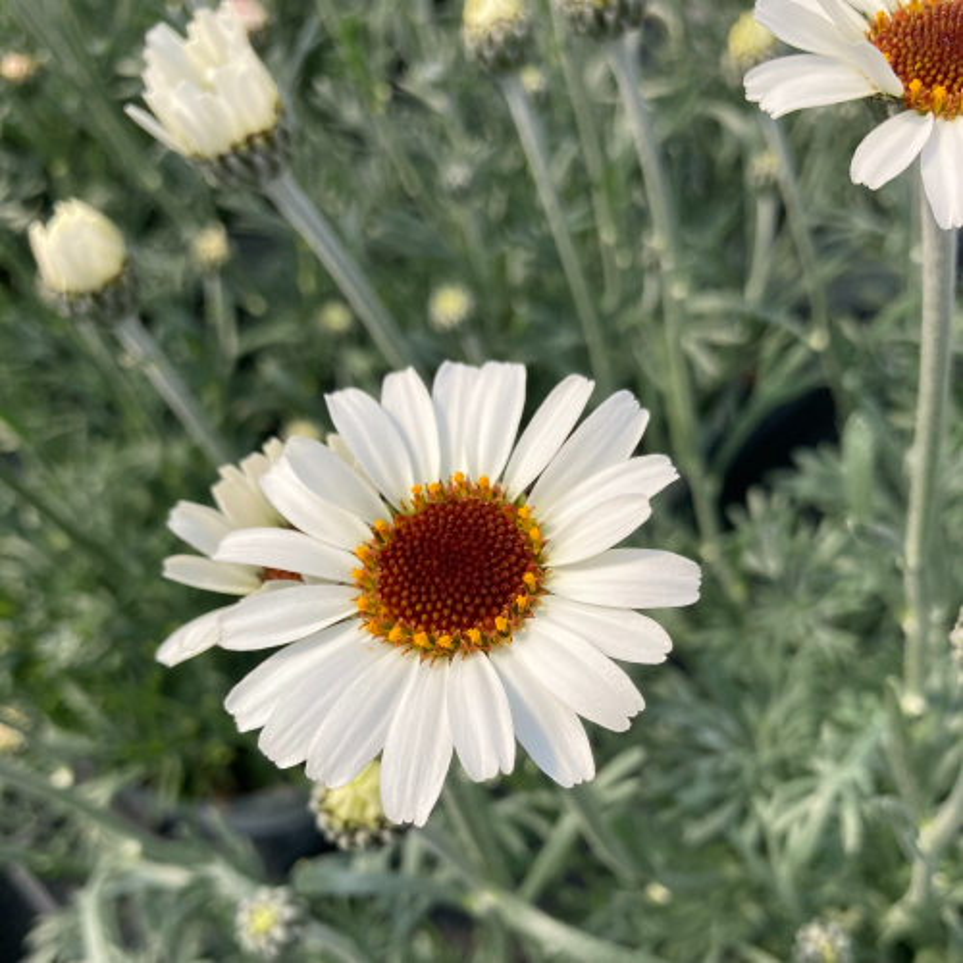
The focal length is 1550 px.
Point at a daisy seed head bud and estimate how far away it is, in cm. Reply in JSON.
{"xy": [81, 262], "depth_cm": 19.6}
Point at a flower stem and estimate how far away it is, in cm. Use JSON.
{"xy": [673, 312], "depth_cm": 20.6}
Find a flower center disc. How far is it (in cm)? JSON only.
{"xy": [451, 571], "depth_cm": 15.9}
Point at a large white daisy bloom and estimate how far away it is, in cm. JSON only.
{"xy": [453, 584], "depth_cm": 15.8}
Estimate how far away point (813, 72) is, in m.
0.142
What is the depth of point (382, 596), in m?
0.159
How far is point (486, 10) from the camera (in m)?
0.195
